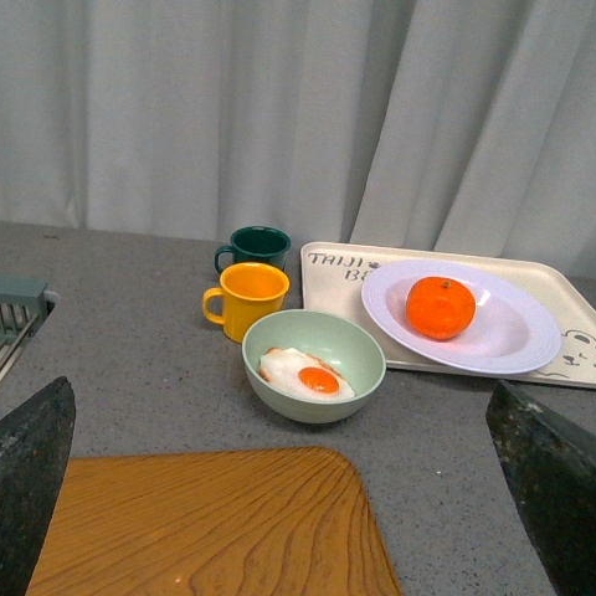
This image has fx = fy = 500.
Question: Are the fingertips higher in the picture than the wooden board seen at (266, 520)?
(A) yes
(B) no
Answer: (A)

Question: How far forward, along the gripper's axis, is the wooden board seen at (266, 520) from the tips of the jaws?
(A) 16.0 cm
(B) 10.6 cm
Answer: (A)

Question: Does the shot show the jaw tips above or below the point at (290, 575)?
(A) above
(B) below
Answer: (A)

